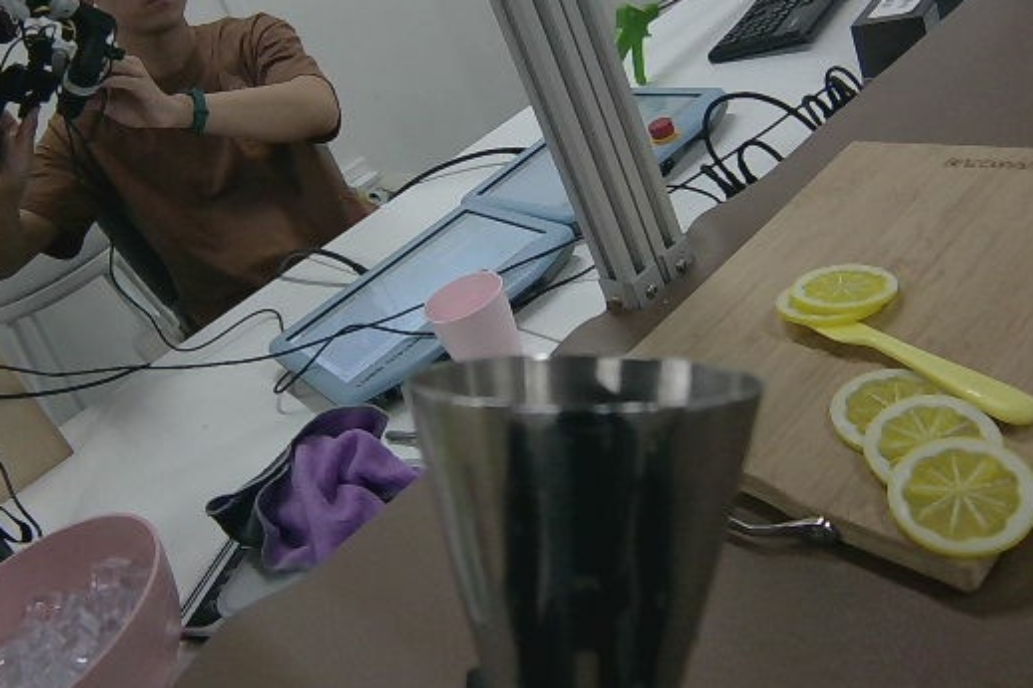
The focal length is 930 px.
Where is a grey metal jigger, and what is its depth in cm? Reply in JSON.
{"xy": [585, 475], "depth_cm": 12.3}
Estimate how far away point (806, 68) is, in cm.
116.7
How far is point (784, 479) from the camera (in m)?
0.440
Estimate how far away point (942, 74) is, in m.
0.784
